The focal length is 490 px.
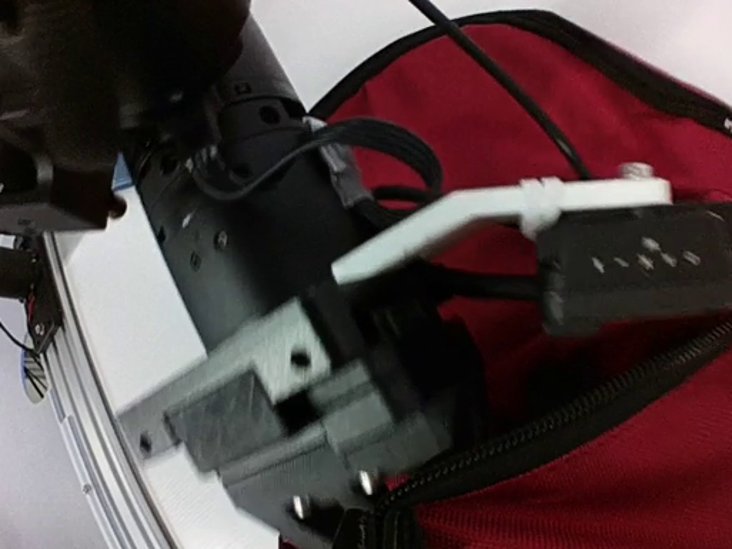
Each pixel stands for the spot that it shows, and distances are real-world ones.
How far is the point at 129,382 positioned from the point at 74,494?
0.564 feet

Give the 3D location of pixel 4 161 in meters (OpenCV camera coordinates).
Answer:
(-0.108, -0.034, 0.117)

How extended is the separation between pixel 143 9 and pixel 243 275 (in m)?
0.060

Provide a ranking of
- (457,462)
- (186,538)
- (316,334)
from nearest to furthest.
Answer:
(316,334) → (457,462) → (186,538)

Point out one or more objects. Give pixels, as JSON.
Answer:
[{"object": "student bag", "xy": [657, 508]}]

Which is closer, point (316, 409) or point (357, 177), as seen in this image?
point (316, 409)

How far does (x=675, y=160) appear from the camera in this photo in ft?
0.669

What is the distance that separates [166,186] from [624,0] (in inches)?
12.24

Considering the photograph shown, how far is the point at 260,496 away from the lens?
0.107 meters

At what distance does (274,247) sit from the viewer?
0.108 metres

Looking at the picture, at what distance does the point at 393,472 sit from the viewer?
96 mm

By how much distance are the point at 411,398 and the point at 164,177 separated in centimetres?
8.0

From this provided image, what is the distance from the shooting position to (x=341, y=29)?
1.216ft

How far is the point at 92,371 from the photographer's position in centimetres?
46.2

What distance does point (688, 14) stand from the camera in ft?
0.788

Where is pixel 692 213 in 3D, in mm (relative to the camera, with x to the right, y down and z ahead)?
(67, -13, 86)

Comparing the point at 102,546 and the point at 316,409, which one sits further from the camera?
the point at 102,546

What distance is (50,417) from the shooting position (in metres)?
0.488
